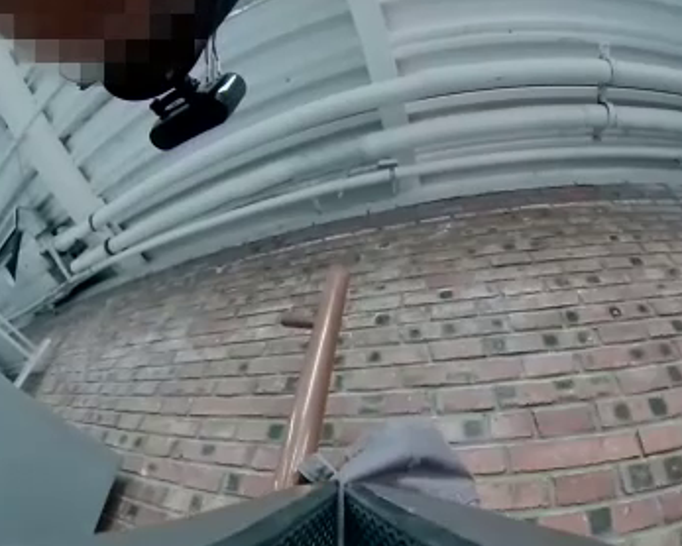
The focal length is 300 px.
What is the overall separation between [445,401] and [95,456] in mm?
752

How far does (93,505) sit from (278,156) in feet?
4.852

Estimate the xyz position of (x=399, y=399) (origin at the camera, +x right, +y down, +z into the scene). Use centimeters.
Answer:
(11.7, 24.4, 53.4)

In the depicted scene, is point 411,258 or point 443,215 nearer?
point 411,258

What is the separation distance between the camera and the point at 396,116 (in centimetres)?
122.2

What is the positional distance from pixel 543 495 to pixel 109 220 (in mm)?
1960

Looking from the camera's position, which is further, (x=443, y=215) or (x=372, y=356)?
(x=443, y=215)

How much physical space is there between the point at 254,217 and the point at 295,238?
221mm

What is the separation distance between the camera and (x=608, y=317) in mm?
535

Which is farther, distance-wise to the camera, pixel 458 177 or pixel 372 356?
pixel 458 177

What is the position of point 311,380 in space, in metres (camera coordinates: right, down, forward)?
(-0.029, 0.103, 0.271)

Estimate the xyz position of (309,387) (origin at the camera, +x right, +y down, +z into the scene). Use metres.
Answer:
(-0.030, 0.108, 0.263)

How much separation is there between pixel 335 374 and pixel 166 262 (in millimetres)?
1441

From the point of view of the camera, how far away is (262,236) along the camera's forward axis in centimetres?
139.9

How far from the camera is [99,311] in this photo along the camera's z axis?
1.452 metres

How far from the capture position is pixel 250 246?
4.471 ft

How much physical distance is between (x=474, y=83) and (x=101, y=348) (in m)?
1.804

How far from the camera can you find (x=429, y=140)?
1.024 m

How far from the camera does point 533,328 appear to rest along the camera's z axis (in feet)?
1.890

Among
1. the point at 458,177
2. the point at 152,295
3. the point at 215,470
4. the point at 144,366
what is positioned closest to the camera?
the point at 215,470

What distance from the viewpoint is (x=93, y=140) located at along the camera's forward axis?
1509 mm

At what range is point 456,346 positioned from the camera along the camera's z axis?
0.599 meters

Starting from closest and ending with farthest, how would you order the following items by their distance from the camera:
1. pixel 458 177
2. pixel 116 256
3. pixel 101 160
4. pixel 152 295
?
pixel 458 177, pixel 152 295, pixel 116 256, pixel 101 160
